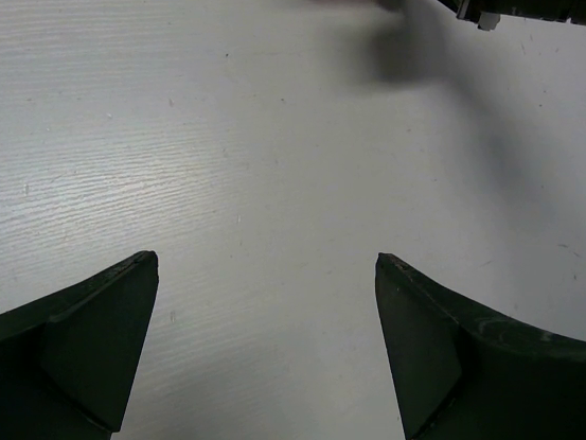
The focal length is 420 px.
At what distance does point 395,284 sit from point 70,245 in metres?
0.217

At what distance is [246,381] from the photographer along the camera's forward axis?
0.291 metres

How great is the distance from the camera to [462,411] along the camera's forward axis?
0.080 metres

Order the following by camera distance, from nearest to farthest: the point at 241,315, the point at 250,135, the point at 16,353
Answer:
1. the point at 16,353
2. the point at 241,315
3. the point at 250,135

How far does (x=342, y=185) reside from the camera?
350mm

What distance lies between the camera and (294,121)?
13.38 inches

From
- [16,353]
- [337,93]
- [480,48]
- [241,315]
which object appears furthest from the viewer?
[480,48]

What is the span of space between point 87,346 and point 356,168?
0.292 m

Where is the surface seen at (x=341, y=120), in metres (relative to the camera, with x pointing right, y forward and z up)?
(0.042, 0.360, 0.086)

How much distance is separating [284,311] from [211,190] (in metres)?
0.104

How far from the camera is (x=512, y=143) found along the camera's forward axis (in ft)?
1.476

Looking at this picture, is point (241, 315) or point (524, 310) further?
point (524, 310)

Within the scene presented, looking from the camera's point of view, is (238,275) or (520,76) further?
(520,76)

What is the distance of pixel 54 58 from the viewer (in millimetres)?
269

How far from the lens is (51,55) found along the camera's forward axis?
269mm

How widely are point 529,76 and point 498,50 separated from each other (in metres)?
0.052

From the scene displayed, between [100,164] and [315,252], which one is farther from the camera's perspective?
[315,252]

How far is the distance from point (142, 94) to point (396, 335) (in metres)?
0.250

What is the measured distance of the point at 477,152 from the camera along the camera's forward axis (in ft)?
1.396

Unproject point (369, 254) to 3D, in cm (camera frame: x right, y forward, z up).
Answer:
(6.3, 35.1, -2.9)

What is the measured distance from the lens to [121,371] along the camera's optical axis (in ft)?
0.384

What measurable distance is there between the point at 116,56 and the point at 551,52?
49.9 centimetres

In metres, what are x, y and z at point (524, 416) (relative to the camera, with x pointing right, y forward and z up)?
(0.034, 0.062, -0.029)
